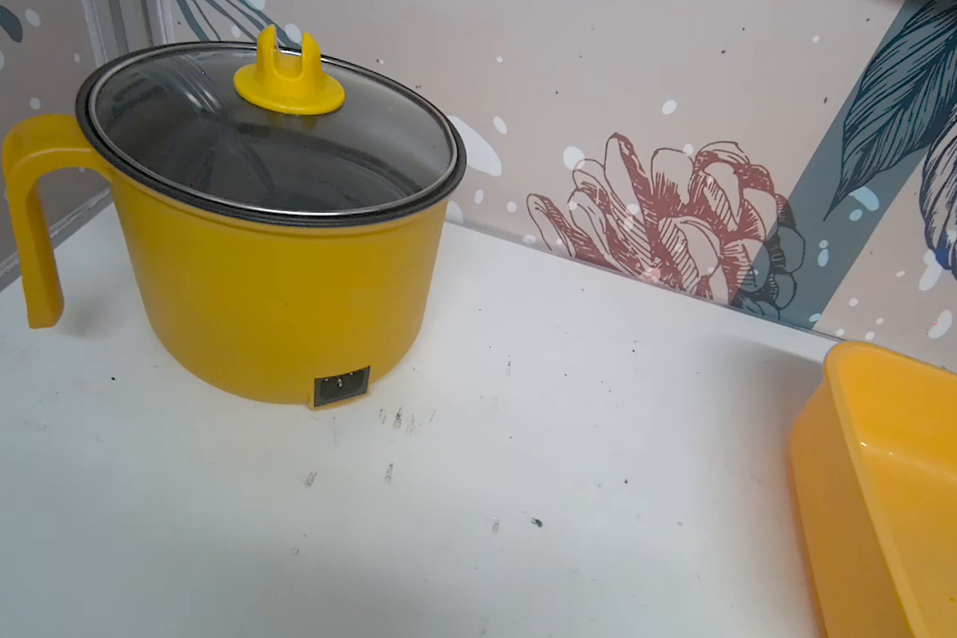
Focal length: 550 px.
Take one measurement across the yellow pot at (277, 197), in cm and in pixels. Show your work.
True span ≈ 15.5 cm
Opposite edges: (177, 359), (270, 29)
Span in pixels = √((270 - 177)² + (359 - 29)²) = 343 px
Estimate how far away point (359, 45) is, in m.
0.443
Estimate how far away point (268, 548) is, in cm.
25.5
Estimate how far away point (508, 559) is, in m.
0.281
